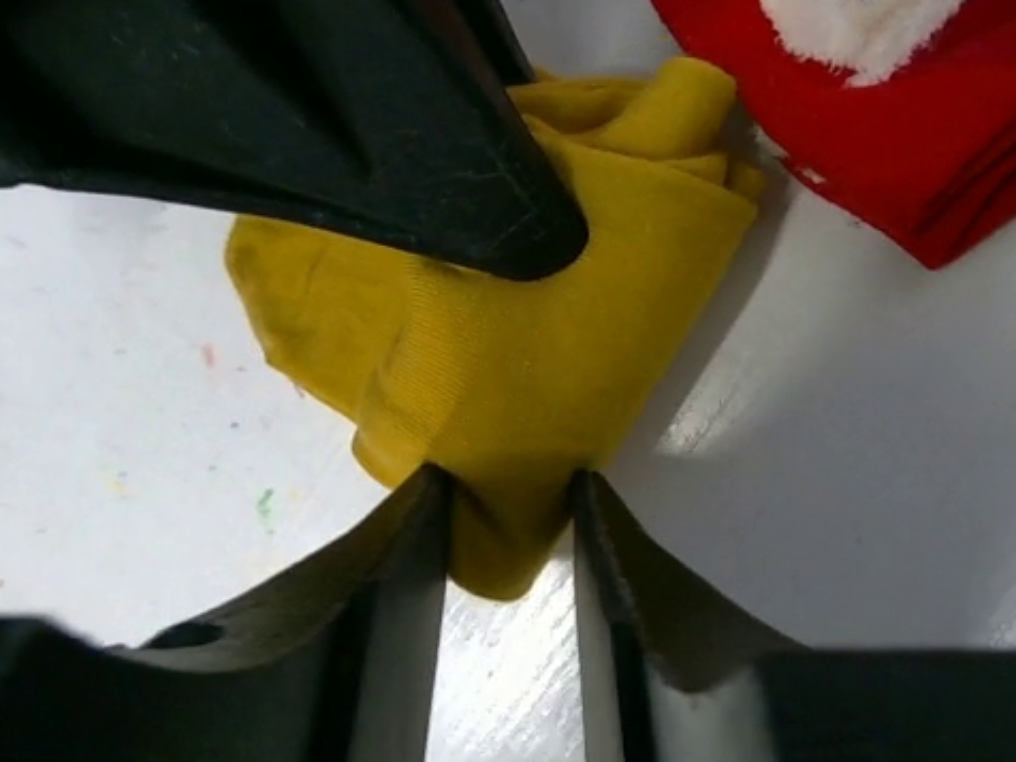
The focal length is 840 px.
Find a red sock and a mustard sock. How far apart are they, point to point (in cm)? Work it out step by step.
Red sock: at (976, 41), depth ≈ 12.6 cm
Mustard sock: at (506, 319), depth ≈ 14.0 cm
Offset in the image plane ≈ 8.3 cm
Depth offset = 14.0 - 12.6 = 1.4 cm
Distance = √(offset in the image plane² + depth offset²) = √(8.3² + 1.4²) = 8.4 cm
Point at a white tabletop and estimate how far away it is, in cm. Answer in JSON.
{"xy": [933, 513], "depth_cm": 14.1}
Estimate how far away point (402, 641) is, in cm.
9.9
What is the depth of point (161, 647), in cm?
7.1
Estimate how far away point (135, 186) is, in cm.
11.9
